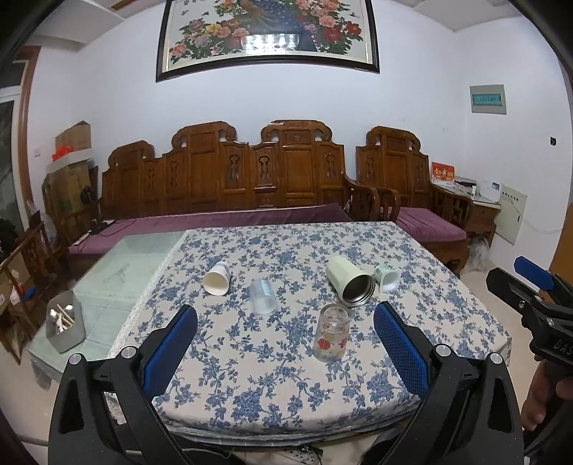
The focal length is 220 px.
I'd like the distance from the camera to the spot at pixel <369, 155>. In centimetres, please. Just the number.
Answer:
153.1
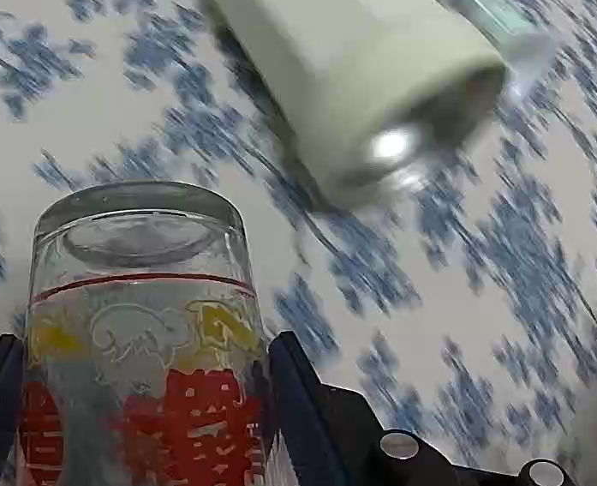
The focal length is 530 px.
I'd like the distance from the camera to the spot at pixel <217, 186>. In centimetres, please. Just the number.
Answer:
21.4
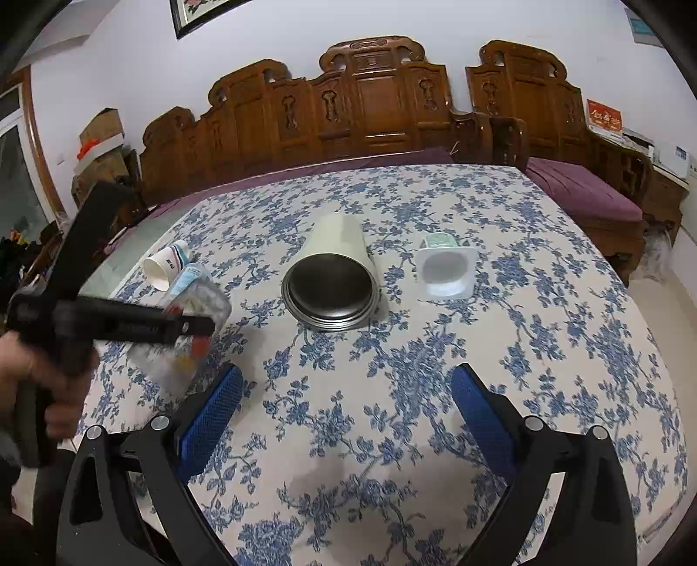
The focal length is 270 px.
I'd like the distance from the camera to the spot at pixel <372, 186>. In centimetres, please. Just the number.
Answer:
55.4
